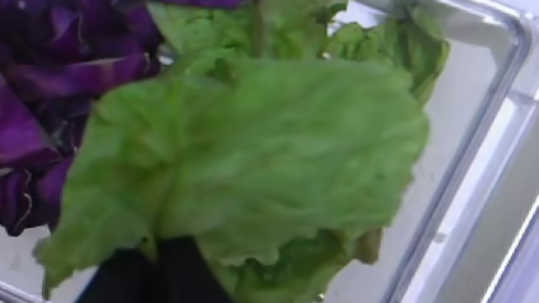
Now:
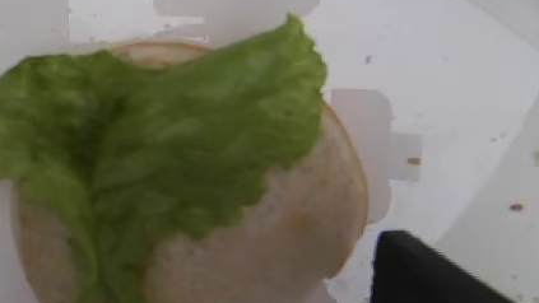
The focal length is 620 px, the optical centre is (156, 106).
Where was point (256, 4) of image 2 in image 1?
out of view
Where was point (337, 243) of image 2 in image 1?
out of view
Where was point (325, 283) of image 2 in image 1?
out of view
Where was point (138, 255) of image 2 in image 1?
out of view
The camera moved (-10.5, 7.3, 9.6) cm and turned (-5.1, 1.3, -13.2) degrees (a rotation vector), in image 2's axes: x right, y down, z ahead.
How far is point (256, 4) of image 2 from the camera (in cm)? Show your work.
In image 1: out of view, so can't triangulate
Depth ≈ 15.5 cm
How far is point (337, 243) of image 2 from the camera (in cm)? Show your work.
In image 1: out of view, so can't triangulate
Depth ≈ 15.2 cm
